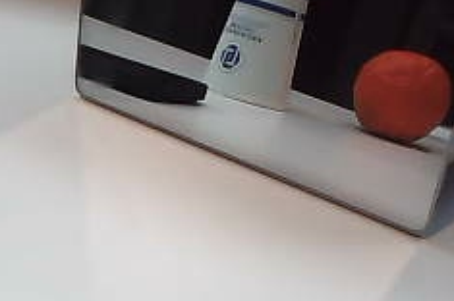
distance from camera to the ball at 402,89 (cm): 33.3
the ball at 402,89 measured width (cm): 3.7
